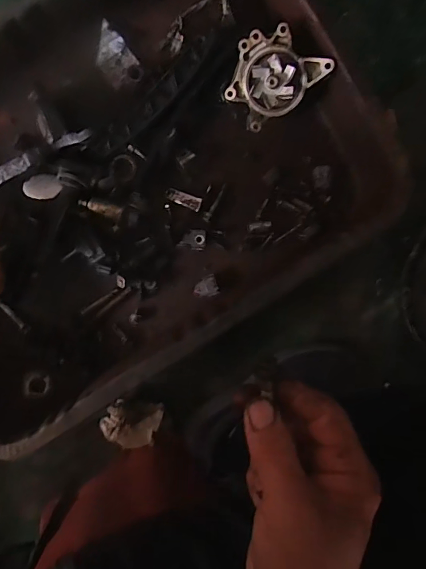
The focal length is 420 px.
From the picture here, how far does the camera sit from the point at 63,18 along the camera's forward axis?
1.665 ft

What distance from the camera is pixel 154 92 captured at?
53.9 cm

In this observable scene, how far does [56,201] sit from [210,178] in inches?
8.18

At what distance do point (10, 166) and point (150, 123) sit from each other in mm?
183

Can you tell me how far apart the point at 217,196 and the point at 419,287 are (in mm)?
312

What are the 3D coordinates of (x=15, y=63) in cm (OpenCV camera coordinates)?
(-24.5, -27.3, 52.0)

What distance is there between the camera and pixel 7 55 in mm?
506

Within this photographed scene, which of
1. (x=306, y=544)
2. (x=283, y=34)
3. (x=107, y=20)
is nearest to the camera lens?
(x=306, y=544)

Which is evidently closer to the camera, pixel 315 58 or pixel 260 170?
pixel 315 58

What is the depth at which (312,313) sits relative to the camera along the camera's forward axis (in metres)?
0.60

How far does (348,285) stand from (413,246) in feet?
0.34

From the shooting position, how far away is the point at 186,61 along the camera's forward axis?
517 mm

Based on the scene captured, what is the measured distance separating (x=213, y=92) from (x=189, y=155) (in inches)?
3.36

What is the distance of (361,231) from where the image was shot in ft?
1.65

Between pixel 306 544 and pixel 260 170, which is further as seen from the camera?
pixel 260 170

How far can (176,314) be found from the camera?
1.904 feet

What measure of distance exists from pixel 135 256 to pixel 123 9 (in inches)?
12.43

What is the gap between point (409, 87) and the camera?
0.58m

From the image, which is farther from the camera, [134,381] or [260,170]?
[260,170]

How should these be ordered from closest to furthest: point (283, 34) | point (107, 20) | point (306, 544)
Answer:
point (306, 544) < point (283, 34) < point (107, 20)

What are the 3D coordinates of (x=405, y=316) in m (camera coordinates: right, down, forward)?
(0.277, 0.046, 0.604)

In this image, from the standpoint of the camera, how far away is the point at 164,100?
53.4 cm

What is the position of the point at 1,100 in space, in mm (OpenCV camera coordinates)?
(-275, -238, 545)
